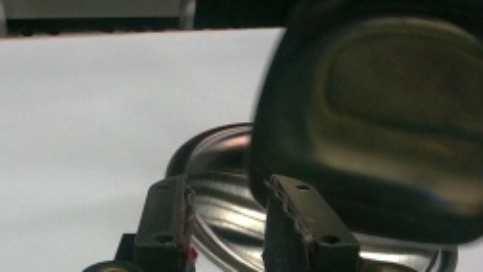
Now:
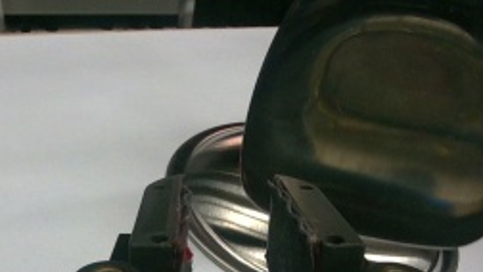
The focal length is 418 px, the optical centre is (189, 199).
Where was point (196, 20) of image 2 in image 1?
[197, 22]
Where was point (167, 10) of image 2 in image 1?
[168, 12]
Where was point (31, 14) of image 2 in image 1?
[33, 18]
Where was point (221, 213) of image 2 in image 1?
[220, 213]
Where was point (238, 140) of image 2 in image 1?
[239, 141]
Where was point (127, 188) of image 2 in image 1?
[127, 189]
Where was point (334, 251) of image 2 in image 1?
[329, 251]
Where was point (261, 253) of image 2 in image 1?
[259, 253]
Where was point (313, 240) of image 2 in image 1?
[308, 240]
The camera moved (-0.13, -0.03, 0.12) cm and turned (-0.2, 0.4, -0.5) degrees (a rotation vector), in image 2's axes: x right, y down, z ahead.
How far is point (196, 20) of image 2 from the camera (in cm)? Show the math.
Same point in image 1: (197, 22)
Lens distortion: small
With the camera's turn undone = (197, 22) rotated by (0.2, -0.4, 0.5) degrees = (196, 20)
Disparity in x = 196 − 196 = 0 px, too small to triangulate
Depth by eye ≈ 177.9 cm
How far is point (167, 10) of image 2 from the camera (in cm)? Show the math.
Same point in image 1: (168, 12)
Lens distortion: small
With the camera's turn undone = (168, 12) rotated by (0.2, -0.4, 0.5) degrees = (167, 10)
Disparity in x = 167 − 167 = 0 px, too small to triangulate
Depth by eye ≈ 166.7 cm
